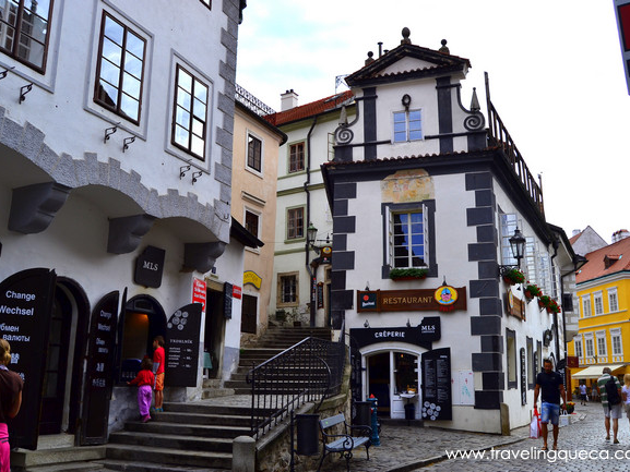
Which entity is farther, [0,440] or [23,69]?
[23,69]

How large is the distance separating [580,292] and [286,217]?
4006 cm

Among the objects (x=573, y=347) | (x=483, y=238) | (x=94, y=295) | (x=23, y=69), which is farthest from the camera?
(x=573, y=347)

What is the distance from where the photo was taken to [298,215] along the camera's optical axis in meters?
29.4

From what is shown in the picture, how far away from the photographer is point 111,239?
36.4ft

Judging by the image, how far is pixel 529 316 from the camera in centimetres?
2183

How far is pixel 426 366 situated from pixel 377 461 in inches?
257

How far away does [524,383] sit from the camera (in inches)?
794

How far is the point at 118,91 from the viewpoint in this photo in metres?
10.5

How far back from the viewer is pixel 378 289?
1801 cm

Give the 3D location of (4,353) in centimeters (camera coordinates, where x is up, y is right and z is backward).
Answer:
(-115, -303, -632)

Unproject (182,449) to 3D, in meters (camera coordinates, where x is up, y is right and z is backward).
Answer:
(-3.26, -2.01, -9.88)

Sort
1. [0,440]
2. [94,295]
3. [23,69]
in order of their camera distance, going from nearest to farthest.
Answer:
[0,440]
[23,69]
[94,295]

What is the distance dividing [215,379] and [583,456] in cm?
797

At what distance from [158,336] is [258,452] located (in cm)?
398

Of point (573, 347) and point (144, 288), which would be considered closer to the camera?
point (144, 288)

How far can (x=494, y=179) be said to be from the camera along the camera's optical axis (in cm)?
1817

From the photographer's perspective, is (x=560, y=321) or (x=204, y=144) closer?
(x=204, y=144)

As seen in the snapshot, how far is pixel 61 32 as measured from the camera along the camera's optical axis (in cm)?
942

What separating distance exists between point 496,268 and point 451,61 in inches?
240

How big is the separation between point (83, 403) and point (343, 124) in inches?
465

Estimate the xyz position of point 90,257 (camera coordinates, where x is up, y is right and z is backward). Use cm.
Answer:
(-36, -374, -1077)

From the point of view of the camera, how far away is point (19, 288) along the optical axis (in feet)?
29.4
